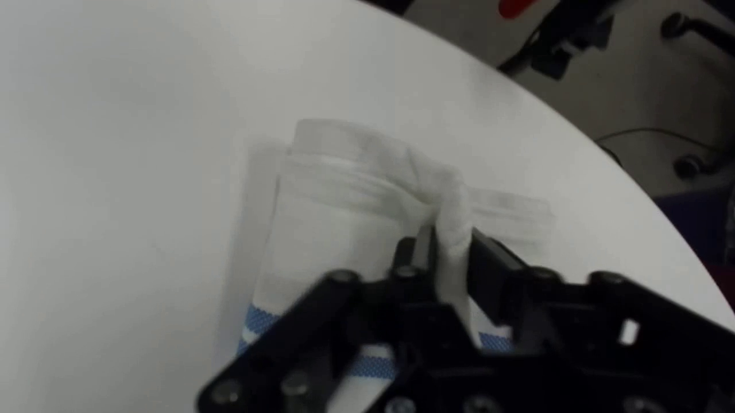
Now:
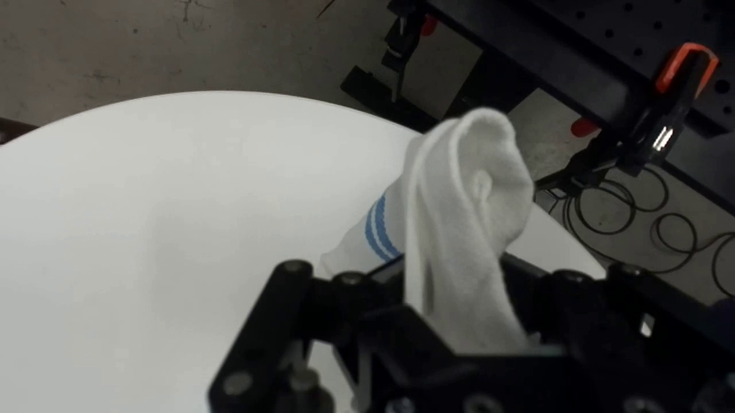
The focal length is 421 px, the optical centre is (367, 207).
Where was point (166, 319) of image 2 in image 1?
out of view
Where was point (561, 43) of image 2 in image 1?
out of view
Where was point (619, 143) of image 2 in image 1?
out of view
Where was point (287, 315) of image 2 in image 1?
on the gripper
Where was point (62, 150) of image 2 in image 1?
out of view
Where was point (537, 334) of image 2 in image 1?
on the gripper
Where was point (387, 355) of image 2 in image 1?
on the gripper
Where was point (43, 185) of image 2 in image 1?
out of view
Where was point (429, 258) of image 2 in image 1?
moved
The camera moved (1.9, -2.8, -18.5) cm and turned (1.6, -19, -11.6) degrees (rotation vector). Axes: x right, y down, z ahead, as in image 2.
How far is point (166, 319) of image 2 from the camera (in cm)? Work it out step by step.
Match in image 1: out of view, so can't triangulate
Depth by eye ≈ 39.5 cm
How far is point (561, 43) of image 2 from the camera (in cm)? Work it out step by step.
Match in image 1: out of view, so can't triangulate
Depth by eye ≈ 33.2 cm
